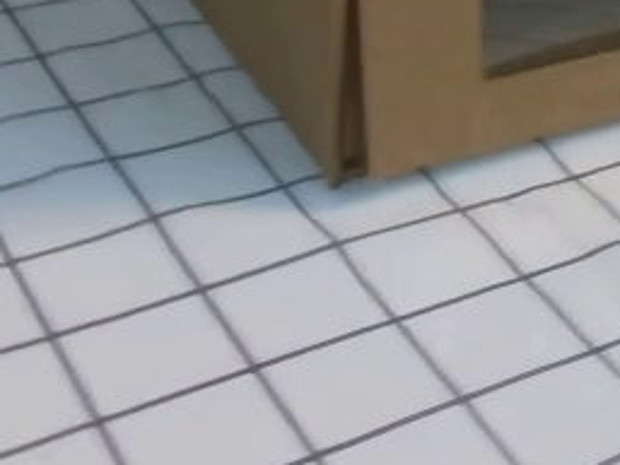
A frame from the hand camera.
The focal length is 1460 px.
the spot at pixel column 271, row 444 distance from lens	42.0 centimeters
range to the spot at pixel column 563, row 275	47.6 centimeters
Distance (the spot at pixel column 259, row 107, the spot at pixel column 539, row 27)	11.3 centimeters
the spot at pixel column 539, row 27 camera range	50.9 centimeters
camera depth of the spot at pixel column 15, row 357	45.0 centimeters
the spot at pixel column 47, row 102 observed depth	56.0 centimeters
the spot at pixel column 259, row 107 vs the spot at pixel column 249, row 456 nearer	The spot at pixel column 249, row 456
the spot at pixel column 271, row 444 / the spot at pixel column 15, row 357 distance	8.5 centimeters
